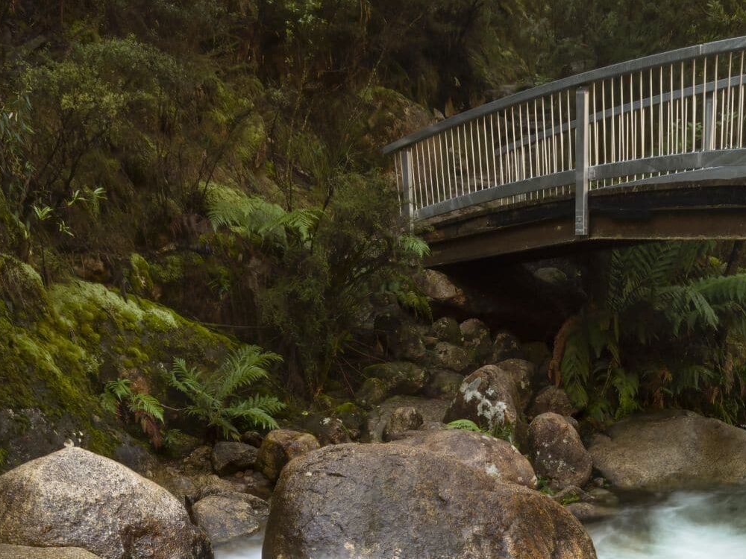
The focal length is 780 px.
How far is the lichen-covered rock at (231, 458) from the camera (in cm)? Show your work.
Edges: (210, 458), (257, 458)
Real size ≈ 38.4 cm
Size in the image = 257 - 210 = 47 px
Distance from the camera = focal length × real size / size in the image = 780 × 38.4 / 47 = 637.3 cm
